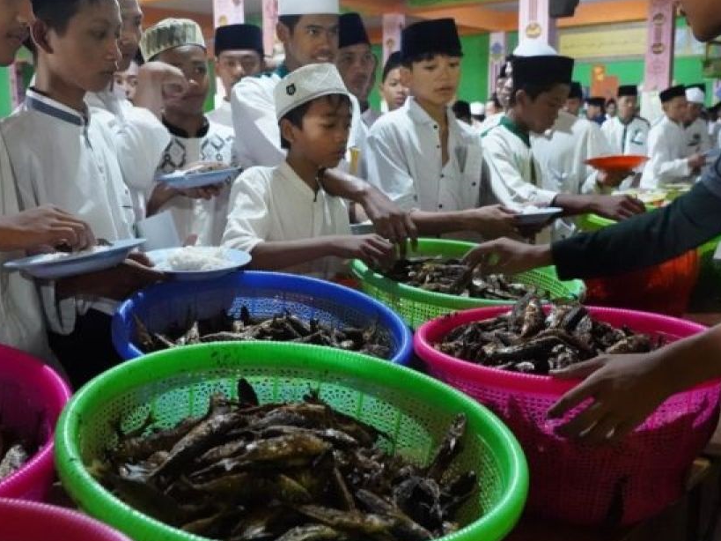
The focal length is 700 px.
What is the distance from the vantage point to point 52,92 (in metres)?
2.05

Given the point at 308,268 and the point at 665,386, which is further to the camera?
the point at 308,268

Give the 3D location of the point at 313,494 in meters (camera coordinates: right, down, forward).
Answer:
(-0.07, 0.35, 1.10)

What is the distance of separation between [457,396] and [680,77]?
20.2 m

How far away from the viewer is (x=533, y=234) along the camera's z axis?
2.80 m

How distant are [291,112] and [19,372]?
1.48m

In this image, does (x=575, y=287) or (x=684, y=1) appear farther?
(x=575, y=287)

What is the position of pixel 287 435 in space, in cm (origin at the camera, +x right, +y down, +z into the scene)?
(-12, 26, 112)

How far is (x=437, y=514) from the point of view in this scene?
1113mm

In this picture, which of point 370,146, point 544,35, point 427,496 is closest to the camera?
point 427,496

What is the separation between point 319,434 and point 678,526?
1064mm

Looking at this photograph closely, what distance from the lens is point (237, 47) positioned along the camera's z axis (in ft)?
15.0

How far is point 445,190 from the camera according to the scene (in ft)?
11.6

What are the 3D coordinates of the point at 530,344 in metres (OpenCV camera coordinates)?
(0.38, 0.16, 1.57)

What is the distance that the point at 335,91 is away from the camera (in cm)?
247

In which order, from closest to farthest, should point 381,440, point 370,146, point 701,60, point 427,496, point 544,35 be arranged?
point 427,496, point 381,440, point 370,146, point 544,35, point 701,60

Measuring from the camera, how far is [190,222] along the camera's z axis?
3.46m

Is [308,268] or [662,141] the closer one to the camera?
[308,268]

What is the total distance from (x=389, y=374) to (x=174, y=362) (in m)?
0.41

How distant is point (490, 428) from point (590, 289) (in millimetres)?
1714

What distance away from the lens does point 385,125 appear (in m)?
3.46

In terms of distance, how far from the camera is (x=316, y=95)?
2.44 meters

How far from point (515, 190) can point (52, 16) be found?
2.35 meters
